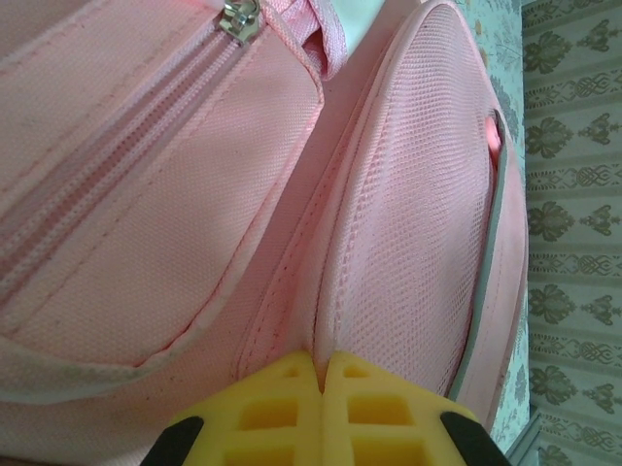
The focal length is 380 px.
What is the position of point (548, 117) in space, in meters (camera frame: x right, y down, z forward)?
(0.391, -0.193, 0.626)

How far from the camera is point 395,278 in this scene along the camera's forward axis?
0.115m

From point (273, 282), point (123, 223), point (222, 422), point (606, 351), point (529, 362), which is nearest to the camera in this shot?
point (222, 422)

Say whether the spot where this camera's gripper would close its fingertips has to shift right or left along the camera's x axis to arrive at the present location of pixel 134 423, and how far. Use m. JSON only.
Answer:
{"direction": "left", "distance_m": 0.046}

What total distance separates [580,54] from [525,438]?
0.612 m

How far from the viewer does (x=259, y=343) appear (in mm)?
101

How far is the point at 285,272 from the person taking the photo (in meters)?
0.107

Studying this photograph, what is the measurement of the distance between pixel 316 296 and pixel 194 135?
0.051 m

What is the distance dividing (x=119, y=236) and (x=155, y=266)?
1.1 cm

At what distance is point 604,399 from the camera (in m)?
0.584

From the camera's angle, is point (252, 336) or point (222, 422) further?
point (252, 336)

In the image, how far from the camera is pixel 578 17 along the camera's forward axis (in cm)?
59.1

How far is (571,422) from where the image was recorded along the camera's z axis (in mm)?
616

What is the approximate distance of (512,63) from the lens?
0.566 m

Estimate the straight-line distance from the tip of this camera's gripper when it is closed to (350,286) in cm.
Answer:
2.2

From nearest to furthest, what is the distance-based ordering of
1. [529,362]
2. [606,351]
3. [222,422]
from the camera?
[222,422] < [606,351] < [529,362]

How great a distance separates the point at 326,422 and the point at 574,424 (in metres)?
0.751

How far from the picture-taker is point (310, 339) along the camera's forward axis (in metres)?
0.090

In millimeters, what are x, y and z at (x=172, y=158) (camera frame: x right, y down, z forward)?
(-35, -18, 93)

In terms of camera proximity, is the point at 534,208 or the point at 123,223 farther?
the point at 534,208

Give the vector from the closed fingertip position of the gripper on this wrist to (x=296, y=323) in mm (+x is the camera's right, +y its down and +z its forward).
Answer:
(-6, -12, 1)

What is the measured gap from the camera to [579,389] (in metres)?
0.605

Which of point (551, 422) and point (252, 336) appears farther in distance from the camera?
point (551, 422)

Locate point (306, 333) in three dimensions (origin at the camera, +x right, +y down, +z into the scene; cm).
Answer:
(-0.2, 2.4, 9.1)

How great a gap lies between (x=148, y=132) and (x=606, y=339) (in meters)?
0.716

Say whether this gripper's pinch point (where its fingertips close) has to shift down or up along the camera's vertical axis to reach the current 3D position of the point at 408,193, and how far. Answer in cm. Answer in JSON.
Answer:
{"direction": "up", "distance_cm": 4.7}
